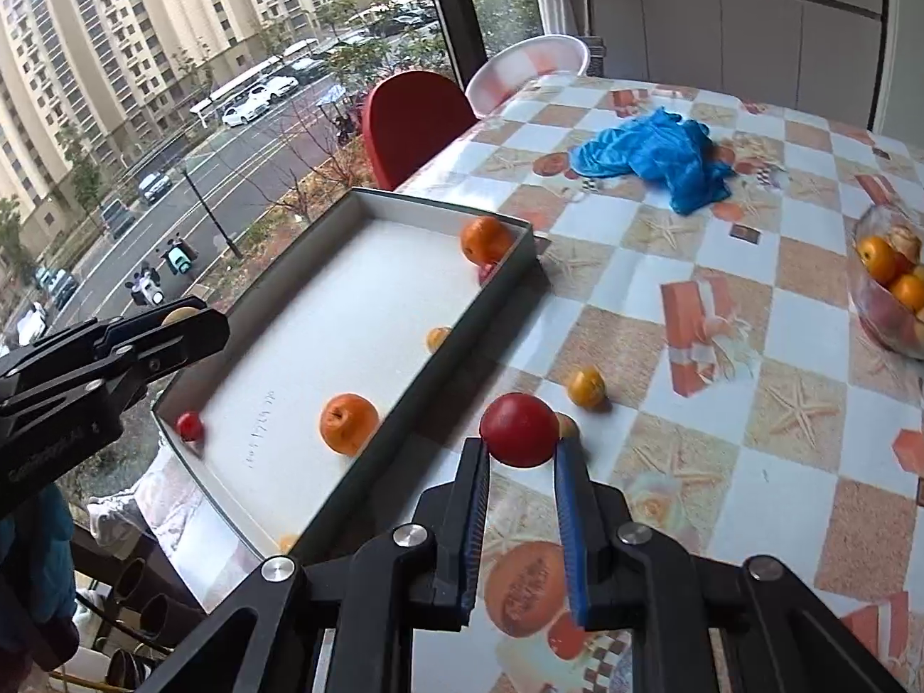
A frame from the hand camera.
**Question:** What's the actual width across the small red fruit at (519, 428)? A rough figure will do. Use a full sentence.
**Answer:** A grasp on the small red fruit at (519, 428) requires a jaw opening of about 1 inch.

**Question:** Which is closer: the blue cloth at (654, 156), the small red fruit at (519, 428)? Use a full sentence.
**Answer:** Measured from the camera, the closer of the blue cloth at (654, 156) and the small red fruit at (519, 428) is the small red fruit.

